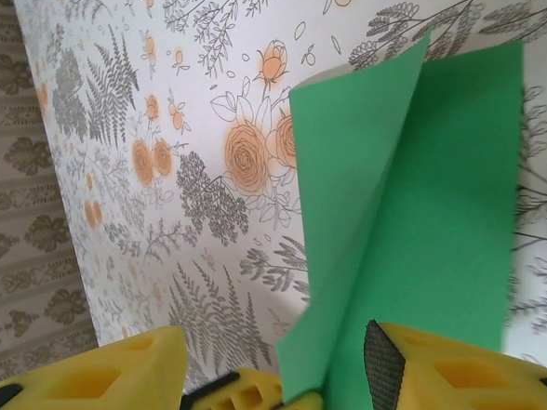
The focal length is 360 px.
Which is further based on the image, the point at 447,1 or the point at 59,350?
the point at 59,350

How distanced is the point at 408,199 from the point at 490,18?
62mm

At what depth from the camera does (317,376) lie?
0.565 ft

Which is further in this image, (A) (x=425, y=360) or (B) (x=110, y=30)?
(B) (x=110, y=30)

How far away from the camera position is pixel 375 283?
15.6 centimetres

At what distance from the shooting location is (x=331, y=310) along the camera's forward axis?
0.169 meters

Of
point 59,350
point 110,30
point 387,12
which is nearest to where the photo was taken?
point 387,12

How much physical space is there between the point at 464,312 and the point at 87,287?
600 millimetres

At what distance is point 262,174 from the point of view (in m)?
0.199

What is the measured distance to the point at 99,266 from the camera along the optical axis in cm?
50.4

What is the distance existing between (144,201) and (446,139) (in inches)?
10.80

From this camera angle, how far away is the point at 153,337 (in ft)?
0.269

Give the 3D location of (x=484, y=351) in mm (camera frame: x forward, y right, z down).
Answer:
(72, 42, 29)

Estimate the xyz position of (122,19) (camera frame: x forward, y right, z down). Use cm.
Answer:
(28.7, -12.1, -14.8)

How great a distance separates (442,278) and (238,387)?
111 millimetres

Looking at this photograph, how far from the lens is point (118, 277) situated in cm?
44.6

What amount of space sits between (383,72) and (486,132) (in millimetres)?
41

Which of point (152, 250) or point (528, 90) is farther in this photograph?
point (152, 250)

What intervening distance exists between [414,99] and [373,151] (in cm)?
2.4

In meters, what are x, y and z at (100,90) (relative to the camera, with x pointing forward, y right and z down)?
(0.356, -0.171, -0.113)

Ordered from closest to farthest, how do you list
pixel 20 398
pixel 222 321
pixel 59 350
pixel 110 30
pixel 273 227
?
pixel 20 398
pixel 273 227
pixel 222 321
pixel 110 30
pixel 59 350

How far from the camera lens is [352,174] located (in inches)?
6.01

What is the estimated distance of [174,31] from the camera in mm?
234
